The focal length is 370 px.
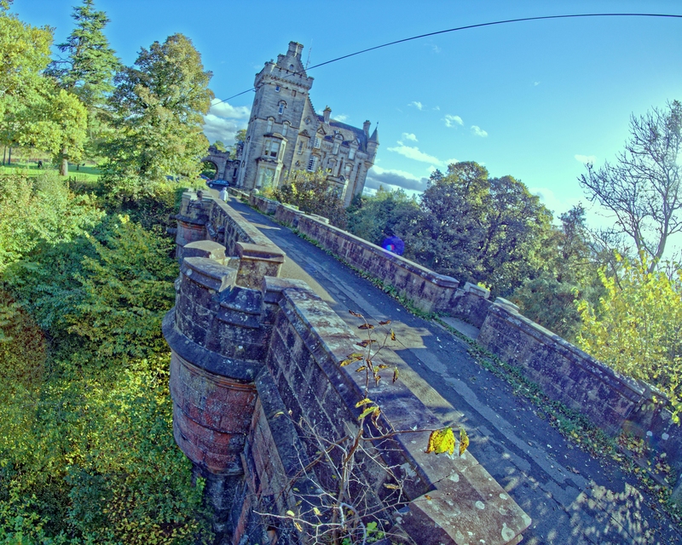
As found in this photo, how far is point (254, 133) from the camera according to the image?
39406mm

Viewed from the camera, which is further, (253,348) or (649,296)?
(649,296)

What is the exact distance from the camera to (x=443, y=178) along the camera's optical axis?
24.4 m

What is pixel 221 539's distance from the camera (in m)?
5.54

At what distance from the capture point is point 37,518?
5.80 meters

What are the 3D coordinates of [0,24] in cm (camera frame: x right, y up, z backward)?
(-1830, 1335, -1992)

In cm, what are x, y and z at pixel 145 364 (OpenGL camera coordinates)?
(-430, -203, -814)

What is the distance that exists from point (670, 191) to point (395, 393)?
1614 centimetres

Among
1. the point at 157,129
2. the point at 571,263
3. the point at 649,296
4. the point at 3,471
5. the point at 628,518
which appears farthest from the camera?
the point at 571,263

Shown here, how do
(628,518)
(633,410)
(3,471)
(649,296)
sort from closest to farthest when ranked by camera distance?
1. (628,518)
2. (633,410)
3. (3,471)
4. (649,296)

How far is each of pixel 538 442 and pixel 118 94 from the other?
2189cm

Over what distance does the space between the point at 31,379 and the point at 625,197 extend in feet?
67.9

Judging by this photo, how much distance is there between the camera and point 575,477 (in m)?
4.50

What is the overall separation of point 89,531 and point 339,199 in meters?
23.4

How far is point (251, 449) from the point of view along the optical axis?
192 inches

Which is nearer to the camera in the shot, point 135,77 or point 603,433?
point 603,433

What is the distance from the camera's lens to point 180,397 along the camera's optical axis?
5418mm

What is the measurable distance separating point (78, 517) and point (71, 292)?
6666 millimetres

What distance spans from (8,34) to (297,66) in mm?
24663

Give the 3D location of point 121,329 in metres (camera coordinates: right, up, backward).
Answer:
(-5.24, -1.35, -8.84)

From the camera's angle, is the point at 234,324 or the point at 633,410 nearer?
the point at 234,324

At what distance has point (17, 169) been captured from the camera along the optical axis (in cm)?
2250

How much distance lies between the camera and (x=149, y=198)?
18578 millimetres
